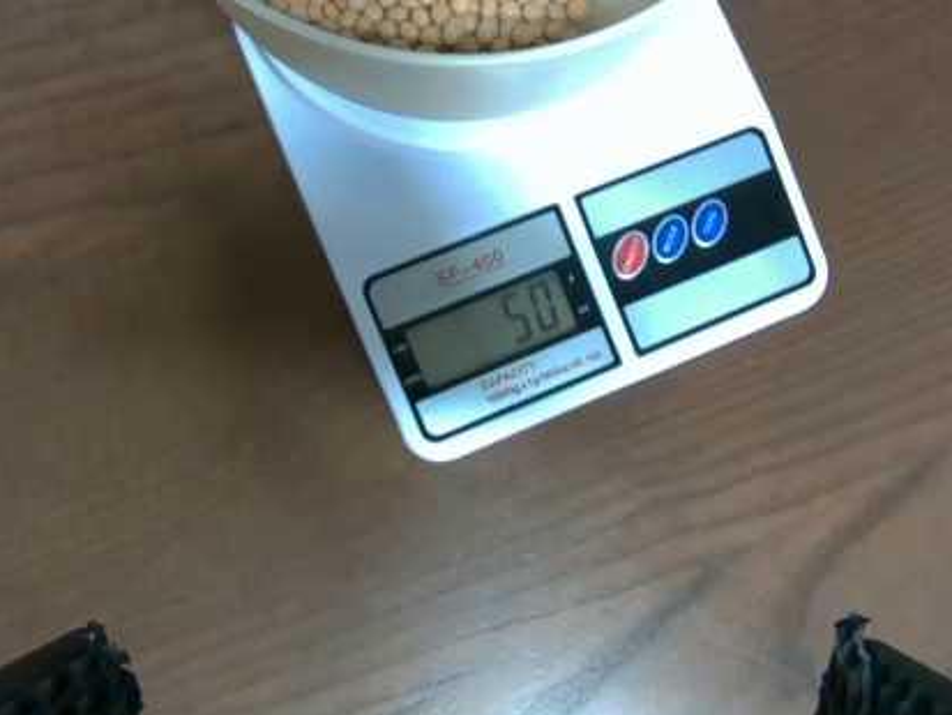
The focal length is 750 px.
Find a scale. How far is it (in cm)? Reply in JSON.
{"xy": [570, 241], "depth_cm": 23.7}
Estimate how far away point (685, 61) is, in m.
0.242
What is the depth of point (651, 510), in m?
0.250
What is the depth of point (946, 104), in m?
0.270
